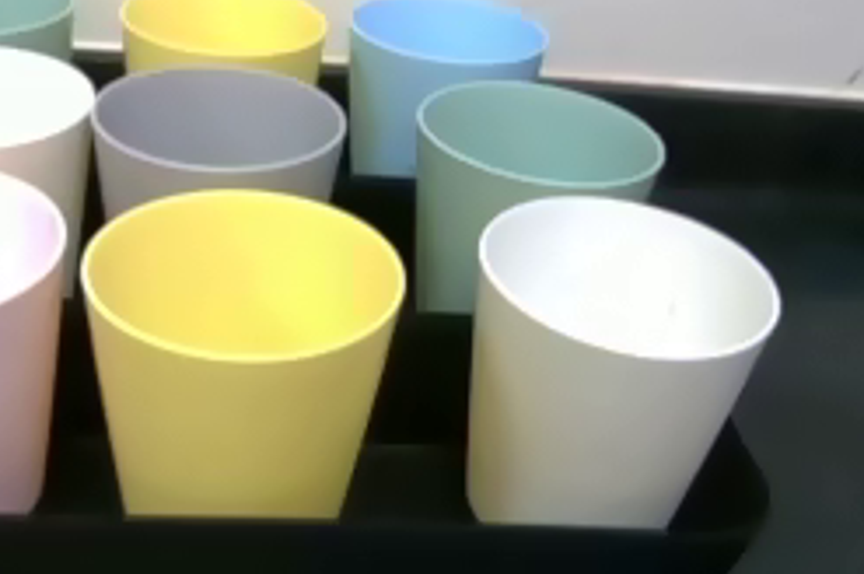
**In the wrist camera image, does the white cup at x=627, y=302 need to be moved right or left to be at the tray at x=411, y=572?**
left

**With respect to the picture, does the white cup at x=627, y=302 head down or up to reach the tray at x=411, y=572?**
down

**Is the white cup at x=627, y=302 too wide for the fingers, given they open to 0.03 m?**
yep

